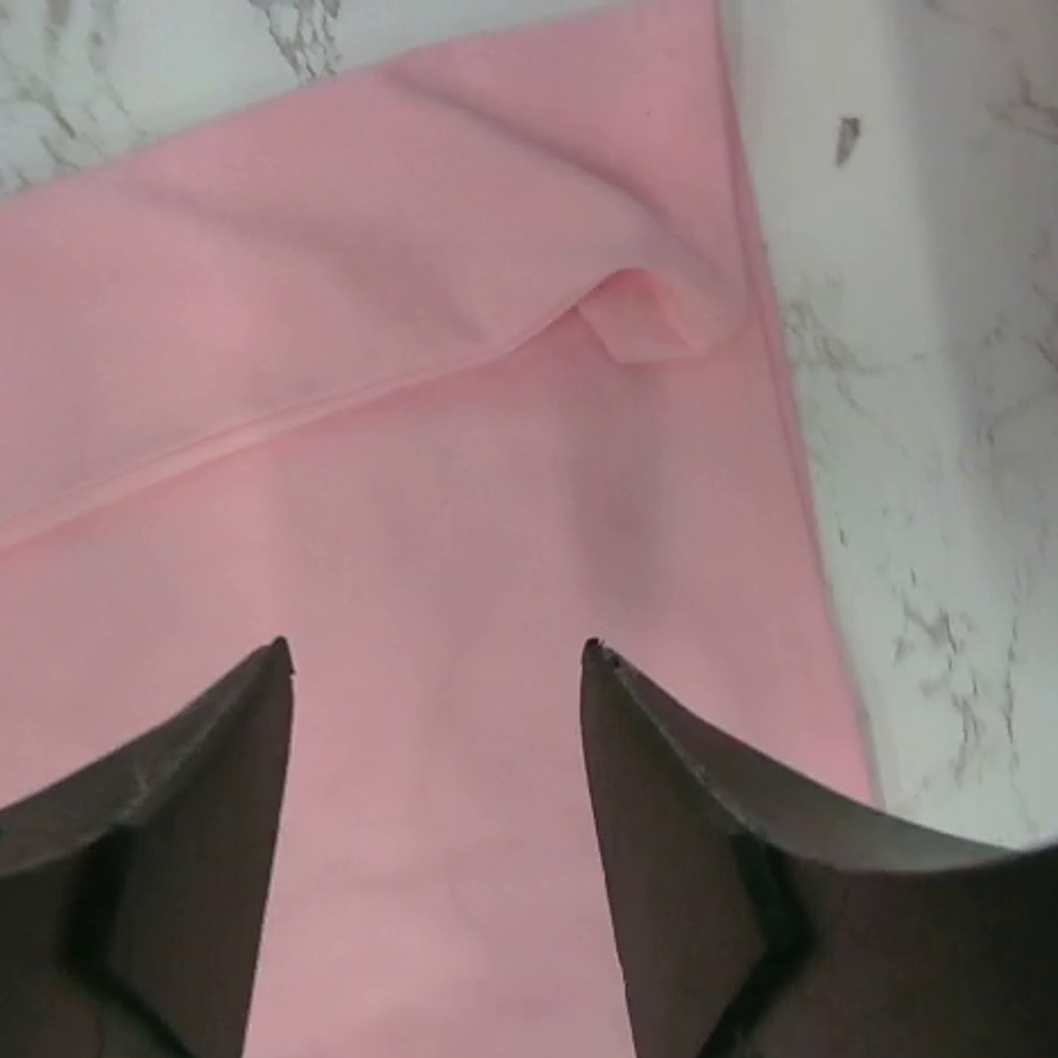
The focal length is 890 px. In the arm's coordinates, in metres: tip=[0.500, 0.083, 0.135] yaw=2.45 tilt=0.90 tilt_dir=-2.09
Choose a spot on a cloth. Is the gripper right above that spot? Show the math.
Cloth: at (393, 372)
Spot straight below the gripper: (519, 621)
Gap right in the picture ≈ -0.035 m
Gap up in the picture ≈ 0.072 m
Picture right, in the arm's axes = (cos(yaw), sin(yaw)) = (cos(2.45), sin(2.45)) = (-0.770, 0.638)
Picture up, in the arm's axes = (-sin(yaw), cos(yaw)) = (-0.638, -0.770)
Move = gap right × picture right + gap up × picture up = -0.035 × (-0.770, 0.638) + 0.072 × (-0.638, -0.770) = (-0.019, -0.078) m
New position = tip + move = (0.500, 0.083) + (-0.019, -0.078) = (0.481, 0.005) m
Length of the move = √((-0.019)² + (-0.078)²) = 0.080 m
Lined up (within 0.02 m)? 0.080 ≥ 0.02, so no
